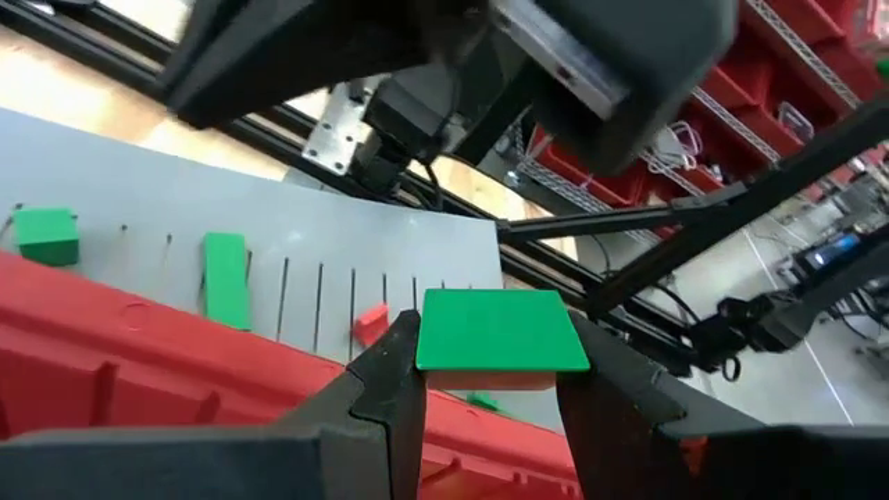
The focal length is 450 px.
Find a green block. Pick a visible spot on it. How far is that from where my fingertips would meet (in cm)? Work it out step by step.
Where the fingertips would meet: pixel (490, 332), depth ≈ 11.0 cm
Green block: pixel (500, 331), depth ≈ 9.2 cm
Forward = object depth − fingertip depth = 9.2 − 11.0 = -1.8 cm
Right of the fingertips ≈ 0.1 cm
Down from the fingertips ≈ -0.3 cm
Distance = √(forward² + right² + down²) = √((-1.8)² + 0.1² + (-0.3)²) = 1.8 cm
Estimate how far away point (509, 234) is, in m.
0.561
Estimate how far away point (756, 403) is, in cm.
252.7
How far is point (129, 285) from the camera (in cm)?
33.6
